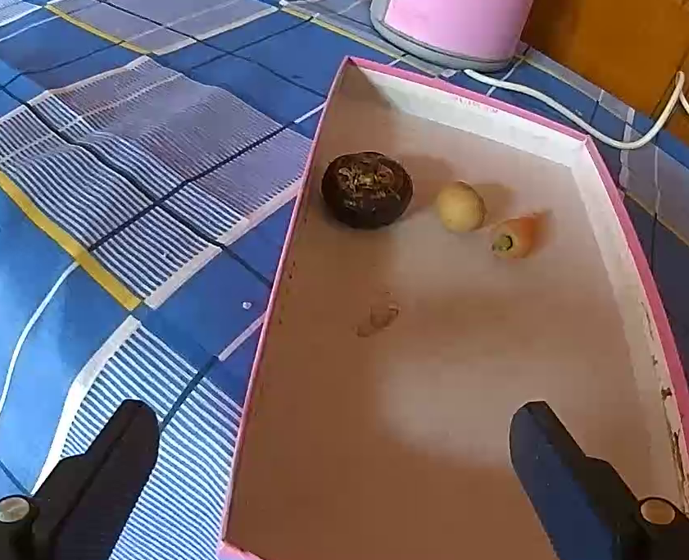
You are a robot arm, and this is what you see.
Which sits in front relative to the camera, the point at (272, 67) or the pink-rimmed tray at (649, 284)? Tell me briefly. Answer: Going with the pink-rimmed tray at (649, 284).
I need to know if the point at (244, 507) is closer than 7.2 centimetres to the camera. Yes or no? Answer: No
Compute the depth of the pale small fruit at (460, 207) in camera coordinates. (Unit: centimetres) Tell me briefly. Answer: That's 24.5 centimetres.
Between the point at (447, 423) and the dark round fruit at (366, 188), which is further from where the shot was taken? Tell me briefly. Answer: Farther: the dark round fruit at (366, 188)
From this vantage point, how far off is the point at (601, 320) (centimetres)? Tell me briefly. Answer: About 24.1 centimetres.
